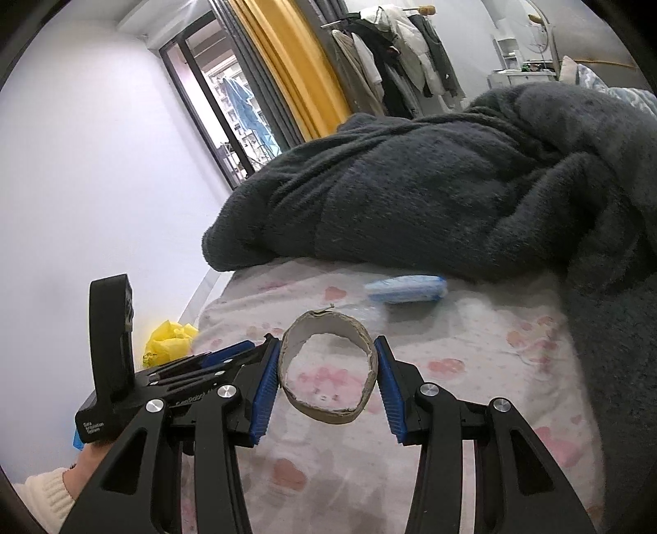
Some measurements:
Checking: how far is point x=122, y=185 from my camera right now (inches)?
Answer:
40.7 in
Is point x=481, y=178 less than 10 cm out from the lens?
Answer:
no
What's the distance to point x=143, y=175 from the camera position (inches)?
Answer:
48.0 in
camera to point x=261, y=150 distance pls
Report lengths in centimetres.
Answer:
292.9 cm
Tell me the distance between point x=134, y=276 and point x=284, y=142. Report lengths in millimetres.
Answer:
1423 mm
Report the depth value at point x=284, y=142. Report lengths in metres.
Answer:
1.741 m
